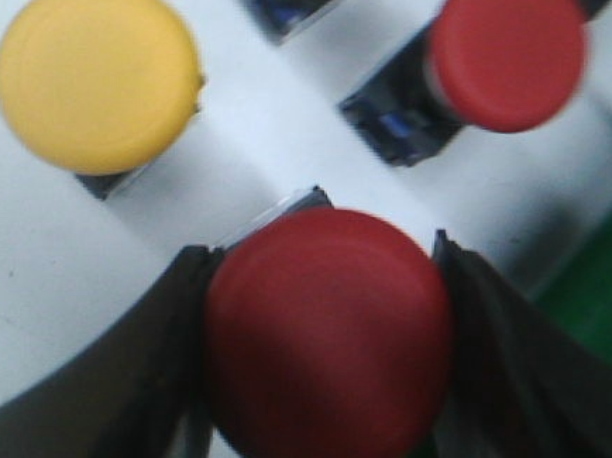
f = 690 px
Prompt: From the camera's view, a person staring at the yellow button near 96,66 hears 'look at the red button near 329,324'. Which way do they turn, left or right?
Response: right

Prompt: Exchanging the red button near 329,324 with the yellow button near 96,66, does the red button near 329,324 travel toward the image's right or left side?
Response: left

